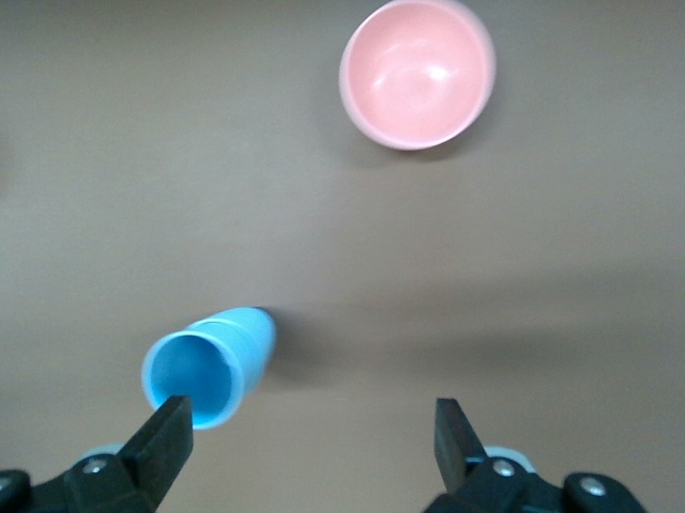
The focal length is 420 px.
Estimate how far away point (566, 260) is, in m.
0.435
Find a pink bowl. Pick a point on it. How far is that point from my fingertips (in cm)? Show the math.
Where the fingertips would meet: at (317, 408), depth ≈ 16.4 cm
Pink bowl: at (417, 66), depth ≈ 41.8 cm
Forward = object depth - fingertip depth = 41.8 - 16.4 = 25.4 cm
Right of the fingertips ≈ 8.5 cm
Down from the fingertips ≈ -25.4 cm
Total distance = sqrt(forward^2 + right^2 + down^2) = sqrt(25.4^2 + 8.5^2 + (-25.4)^2) = 36.9 cm
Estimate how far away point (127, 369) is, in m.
0.495
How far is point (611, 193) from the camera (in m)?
0.424
